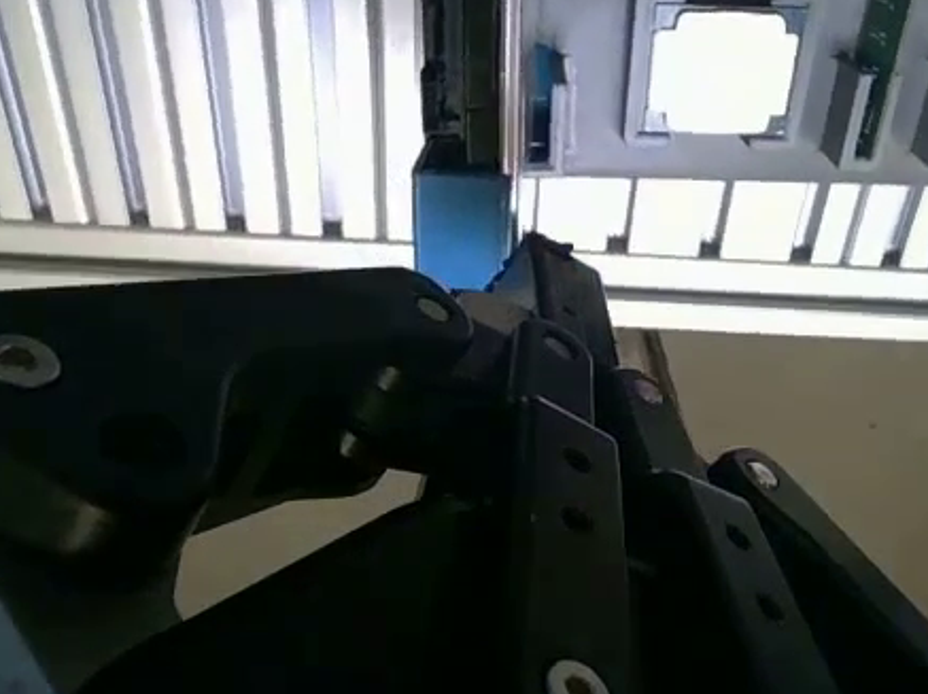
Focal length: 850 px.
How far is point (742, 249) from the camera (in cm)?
35.3
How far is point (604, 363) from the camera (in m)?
0.131
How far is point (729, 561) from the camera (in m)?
0.089
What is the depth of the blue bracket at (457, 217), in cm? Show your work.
Physical size: about 2.0 cm
Endpoints: (415, 217), (510, 217)
Size in the image = 510 - 415 = 95 px
Distance from the camera = focal length * physical size / size in the image = 850 * 2.0 / 95 = 17.9 cm
